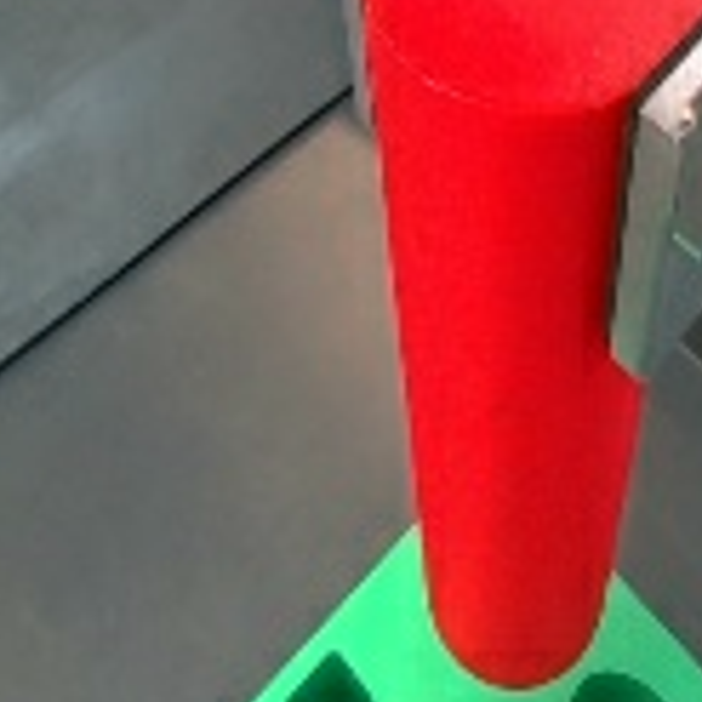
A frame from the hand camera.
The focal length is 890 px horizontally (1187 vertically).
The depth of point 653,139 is 10.6 cm.
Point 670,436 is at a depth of 43.3 cm.
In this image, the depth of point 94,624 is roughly 43.7 cm.
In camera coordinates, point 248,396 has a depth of 48.7 cm.
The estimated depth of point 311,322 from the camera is 50.5 cm.
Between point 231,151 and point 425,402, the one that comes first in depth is point 425,402.
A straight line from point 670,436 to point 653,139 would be 35.3 cm long.
